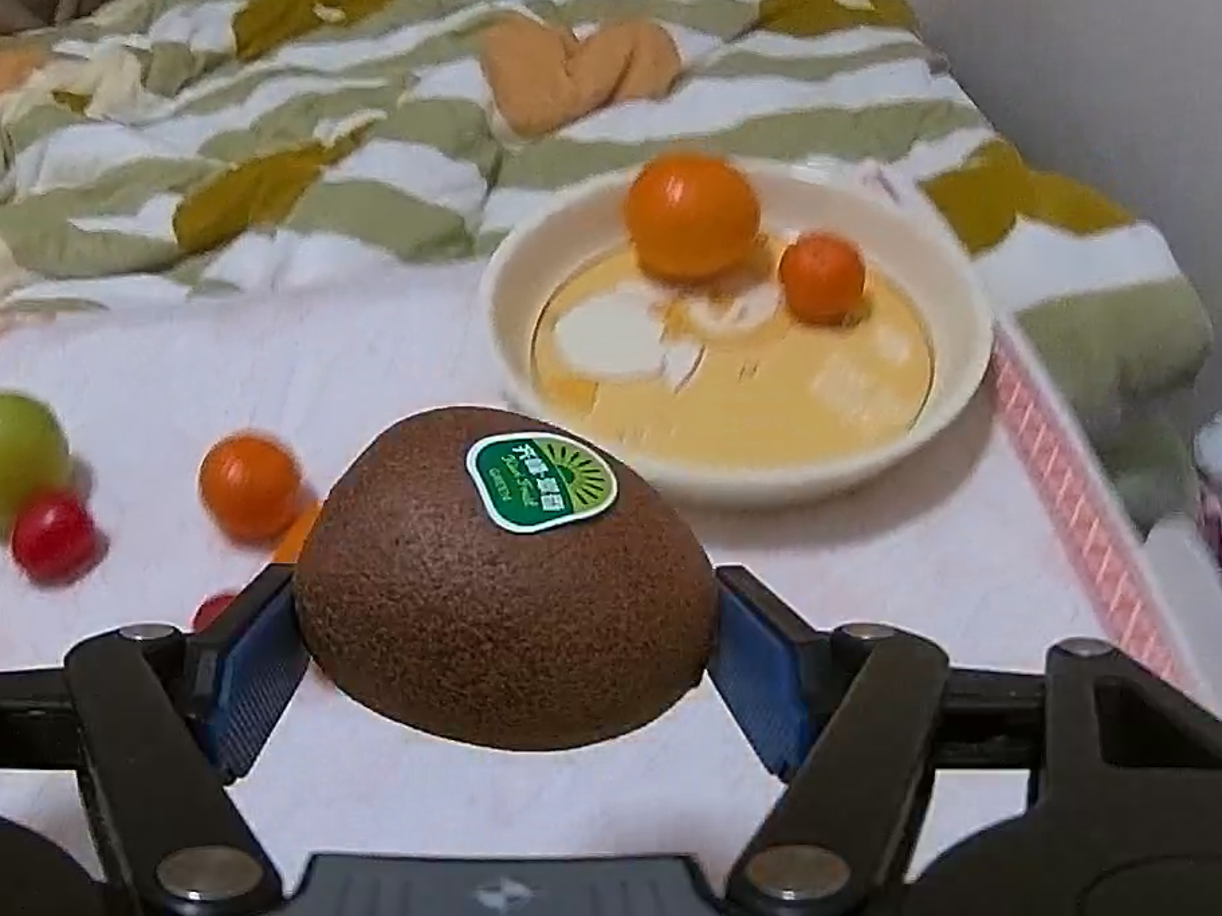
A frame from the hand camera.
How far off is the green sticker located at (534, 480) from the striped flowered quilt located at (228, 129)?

around 96.5 centimetres

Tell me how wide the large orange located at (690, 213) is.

around 5.8 centimetres

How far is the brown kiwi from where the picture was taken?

around 11.6 centimetres

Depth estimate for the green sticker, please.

around 12.6 centimetres

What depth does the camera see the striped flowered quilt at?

around 101.3 centimetres

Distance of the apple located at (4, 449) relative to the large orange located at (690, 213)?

around 28.8 centimetres

